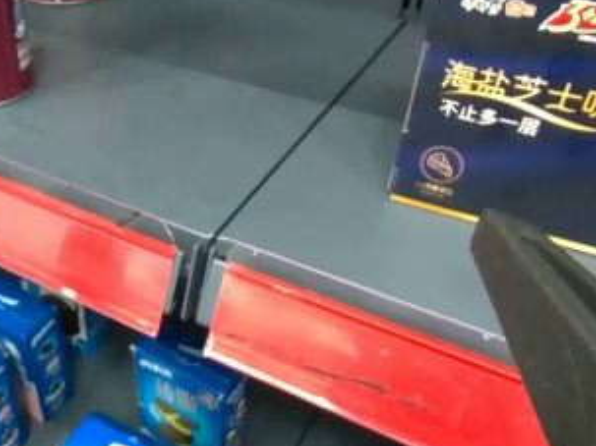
Depth reading at point (378, 95) in centimeters?
Answer: The distance from the camera to point (378, 95) is 39 cm.
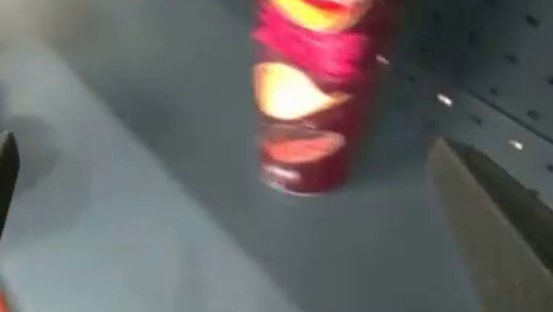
Depth reading at point (511, 23) in centimeters?
Answer: The distance from the camera to point (511, 23) is 32 cm.
